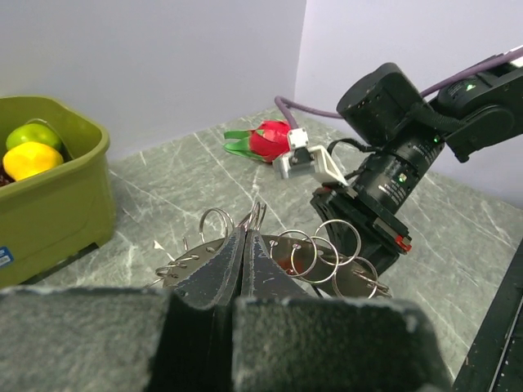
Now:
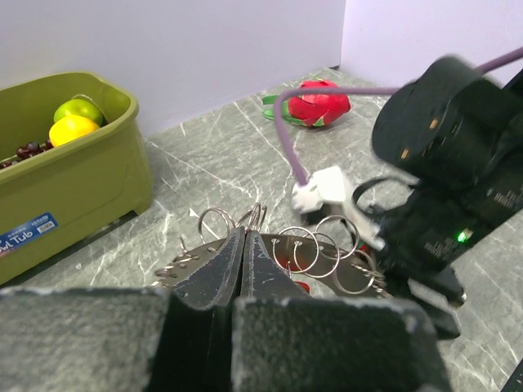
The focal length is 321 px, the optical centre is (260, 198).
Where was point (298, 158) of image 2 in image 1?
[259, 192]
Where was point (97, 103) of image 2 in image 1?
[55, 128]
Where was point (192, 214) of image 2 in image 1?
[157, 246]
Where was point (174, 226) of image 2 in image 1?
[138, 259]
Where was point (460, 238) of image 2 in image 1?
moved
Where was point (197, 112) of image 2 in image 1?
[157, 141]
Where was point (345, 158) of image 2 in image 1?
[302, 194]
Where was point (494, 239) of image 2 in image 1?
[430, 270]
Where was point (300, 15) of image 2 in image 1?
[259, 58]
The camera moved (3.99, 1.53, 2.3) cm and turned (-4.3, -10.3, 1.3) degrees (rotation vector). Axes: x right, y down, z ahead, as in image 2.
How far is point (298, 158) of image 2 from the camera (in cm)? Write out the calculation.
Same point in image 1: (259, 192)
Lens distortion: small
Corrected for the turn = (259, 192) rotated by (4.3, 10.3, -1.3) degrees = (317, 167)
Shift in x = 317 − 298 = 19 px
Pixels from centre = 317 − 260 = 57 px
Depth = (focal length × move right − pixels from centre × move ahead) ÷ shift = (321 × 3.99 − 57 × 2.3) ÷ 19 = (1280.79 − 131.1) ÷ 19 = 1149.69 ÷ 19 = 60.5 cm
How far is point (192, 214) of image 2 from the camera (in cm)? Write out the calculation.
Same point in image 1: (157, 246)
Lens distortion: small
Corrected for the turn = (157, 246) rotated by (4.3, 10.3, -1.3) degrees = (219, 222)
Shift in x = 219 − 192 = 27 px
Pixels from centre = 219 − 260 = -41 px
Depth = (focal length × move right − pixels from centre × move ahead) ÷ shift = (321 × 3.99 − (-41) × 2.3) ÷ 27 = (1280.79 − (-94.3)) ÷ 27 = 1375.09 ÷ 27 = 50.9 cm
